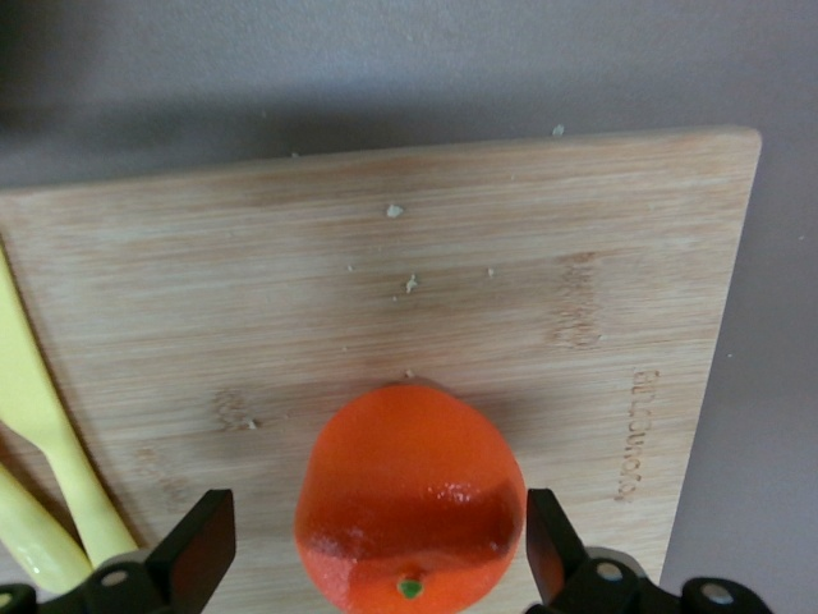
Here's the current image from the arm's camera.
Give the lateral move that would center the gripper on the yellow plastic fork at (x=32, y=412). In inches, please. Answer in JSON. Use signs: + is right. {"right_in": -4.6}
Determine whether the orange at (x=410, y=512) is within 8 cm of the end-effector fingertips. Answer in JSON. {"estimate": true}
